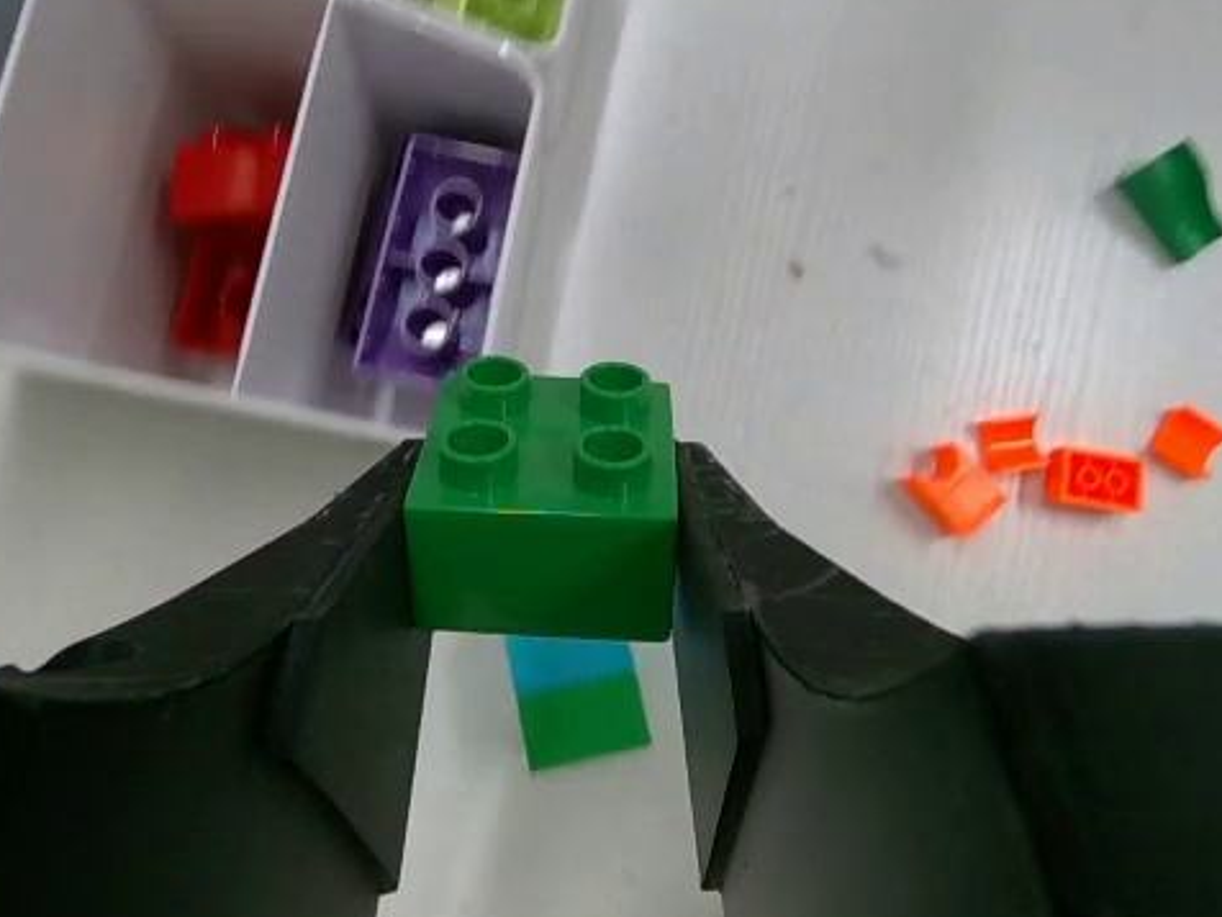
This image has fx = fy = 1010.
### Would you say the green brick at column 542, row 491 is narrower than 5 centimeters? Write 1 for yes and 0 for no.
1

### would the purple brick at column 430, row 288 travel farther from the camera or closer to it on its way to the green brick at column 542, row 491?
Closer

### To bring the green brick at column 542, row 491 over to the purple brick at column 430, row 288, does the robot need to move it down or up in the image?
Up

